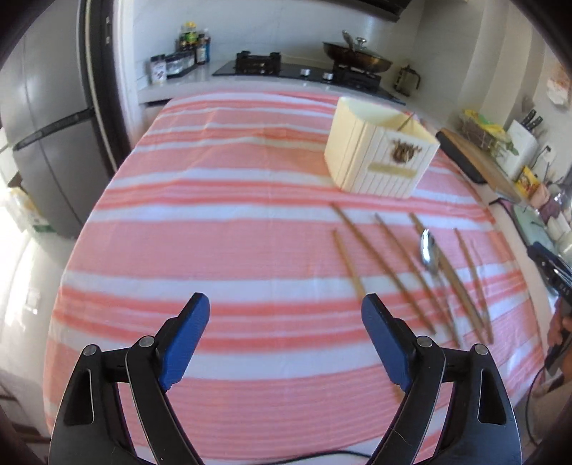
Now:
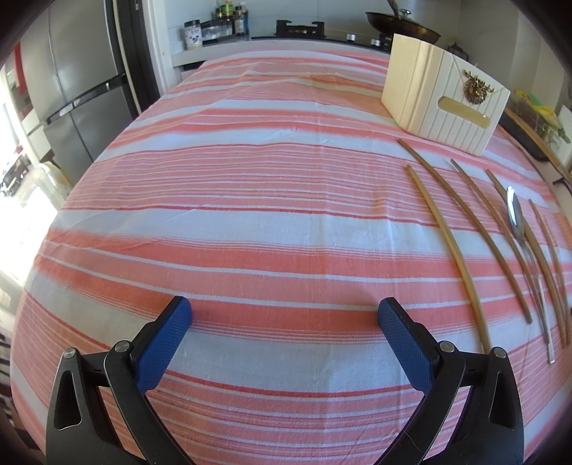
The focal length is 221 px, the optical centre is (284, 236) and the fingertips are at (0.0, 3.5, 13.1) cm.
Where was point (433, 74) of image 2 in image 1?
[364, 146]
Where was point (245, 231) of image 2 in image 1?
[224, 294]
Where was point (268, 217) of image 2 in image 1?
[237, 283]
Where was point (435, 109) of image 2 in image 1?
[364, 173]
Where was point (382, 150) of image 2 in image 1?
[316, 217]
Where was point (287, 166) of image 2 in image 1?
[247, 241]
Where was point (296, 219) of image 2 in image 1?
[254, 283]
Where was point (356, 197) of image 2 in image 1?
[294, 262]
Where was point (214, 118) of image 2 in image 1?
[187, 191]
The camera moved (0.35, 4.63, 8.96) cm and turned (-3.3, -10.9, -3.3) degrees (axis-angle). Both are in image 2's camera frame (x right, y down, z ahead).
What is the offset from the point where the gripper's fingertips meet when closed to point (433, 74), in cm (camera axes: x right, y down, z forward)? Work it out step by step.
In image 1: (364, 146)
Lens distortion: too large to triangulate
Estimated depth ≈ 15.0 cm
Right of the camera ≈ 16.4 cm
Down from the camera ≈ -17.8 cm
From the fingertips = (right, down, depth) − fingertips = (16.4, -17.8, 15.0) − (0.0, 3.5, 13.1) = (16.4, -21.3, 1.9) cm
Between the fingers? no
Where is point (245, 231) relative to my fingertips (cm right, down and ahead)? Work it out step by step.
In image 1: (224, 294)
Lens distortion: too large to triangulate
Estimated depth ≈ 13.6 cm
Right of the camera = (x − centre x) × depth / focal length = (245 − 284) × 13.6 / 221 = -2.4 cm
Down from the camera = (y − centre y) × depth / focal length = (231 − 236) × 13.6 / 221 = -0.3 cm
From the fingertips = (right, down, depth) − fingertips = (-2.4, -0.3, 13.6) − (0.0, 3.5, 13.1) = (-2.4, -3.8, 0.5) cm
Between the fingers? no
